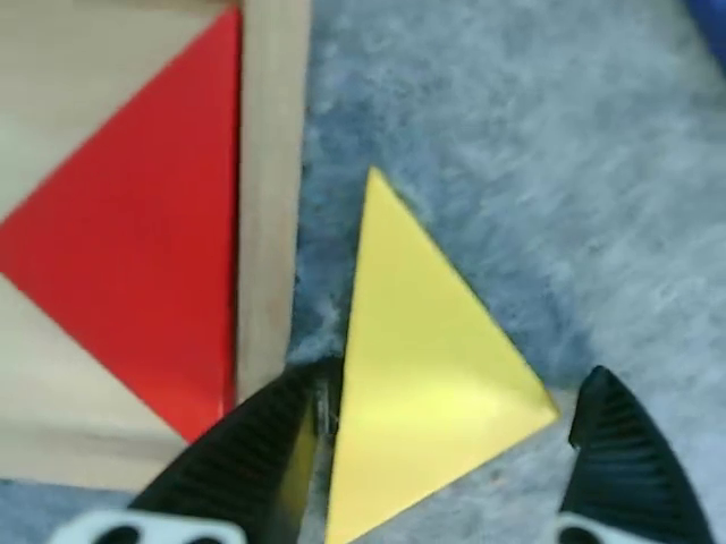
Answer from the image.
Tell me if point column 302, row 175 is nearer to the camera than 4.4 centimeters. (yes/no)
no

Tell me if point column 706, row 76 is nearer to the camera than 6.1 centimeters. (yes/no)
no

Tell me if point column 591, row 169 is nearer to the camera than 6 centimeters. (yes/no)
no

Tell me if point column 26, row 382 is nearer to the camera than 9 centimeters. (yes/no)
no

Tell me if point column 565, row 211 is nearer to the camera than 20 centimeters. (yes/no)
yes

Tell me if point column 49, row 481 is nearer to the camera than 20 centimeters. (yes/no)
yes

